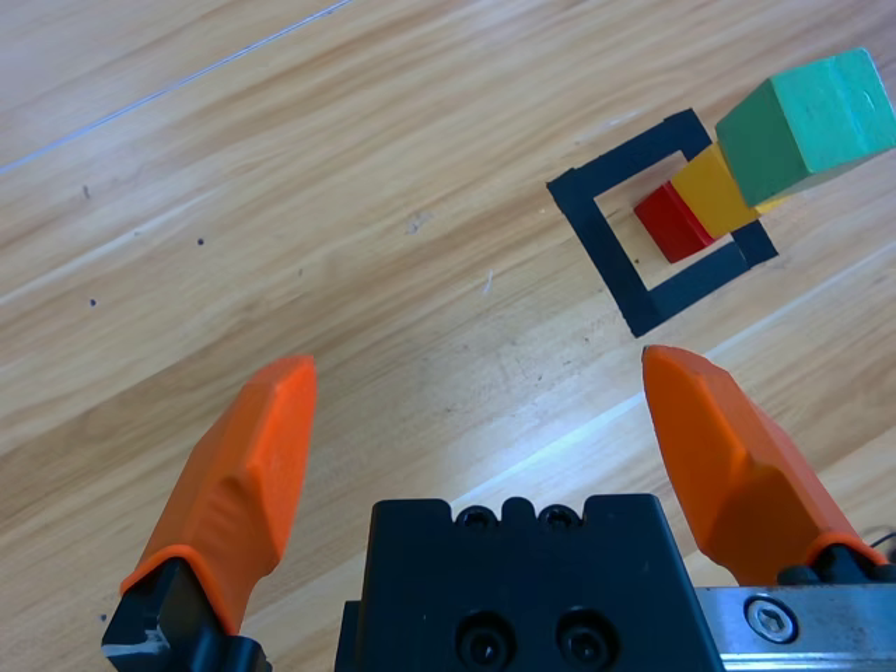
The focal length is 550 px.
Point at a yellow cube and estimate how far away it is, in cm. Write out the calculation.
Location: (704, 182)
Endpoints: (693, 161), (735, 229)
Apparent size = √((735 − 693)² + (229 − 161)²) = 80 px
Real size ≈ 3.9 cm
Depth = focal length × real size / apparent size = 550 × 3.9 / 80 = 26.8 cm
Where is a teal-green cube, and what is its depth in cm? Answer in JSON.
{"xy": [816, 119], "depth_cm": 20.2}
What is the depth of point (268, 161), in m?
0.32
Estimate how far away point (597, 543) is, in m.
0.07
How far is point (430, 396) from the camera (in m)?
0.31
